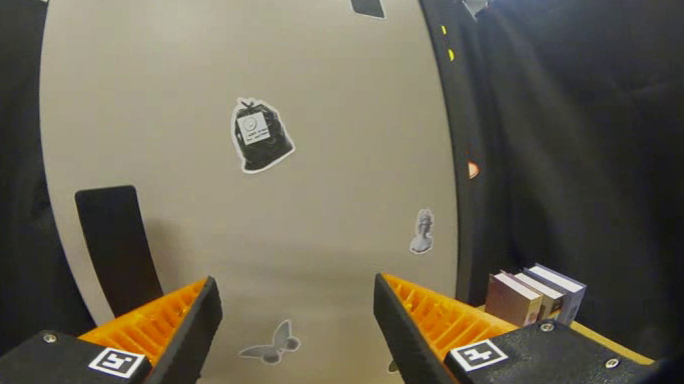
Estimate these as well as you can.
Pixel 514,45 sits 1172 mm from the camera.
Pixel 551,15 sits 877 mm from the camera.
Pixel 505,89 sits 1295 mm from the camera.
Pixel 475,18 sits 1426 mm from the camera.
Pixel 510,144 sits 1289 mm from the camera.
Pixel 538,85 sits 1083 mm from the camera.
